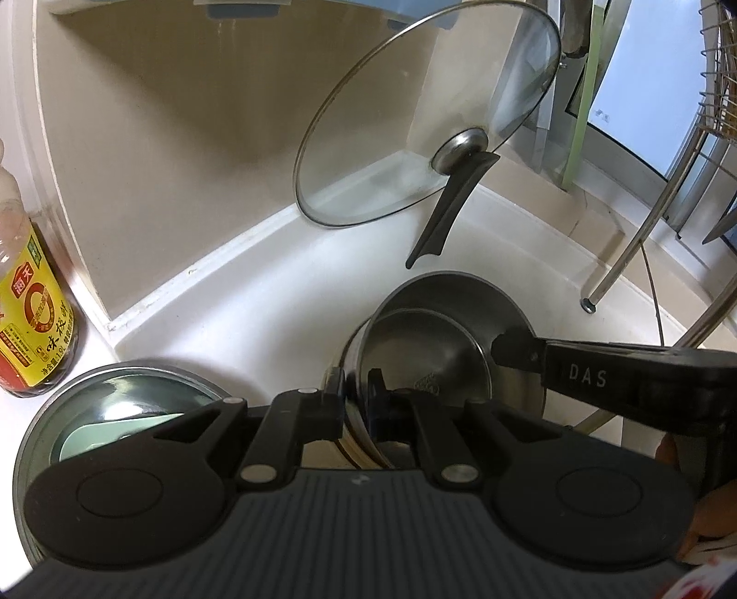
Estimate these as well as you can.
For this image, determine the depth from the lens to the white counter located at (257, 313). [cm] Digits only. 31.4
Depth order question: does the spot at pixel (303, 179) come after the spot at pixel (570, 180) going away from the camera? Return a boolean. false
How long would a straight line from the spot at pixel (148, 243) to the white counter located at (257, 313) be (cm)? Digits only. 13.1
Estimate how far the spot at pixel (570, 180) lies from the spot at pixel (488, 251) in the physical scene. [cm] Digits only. 16.3
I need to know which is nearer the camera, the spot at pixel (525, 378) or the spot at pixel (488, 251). spot at pixel (525, 378)
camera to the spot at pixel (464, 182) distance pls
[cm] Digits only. 31.9
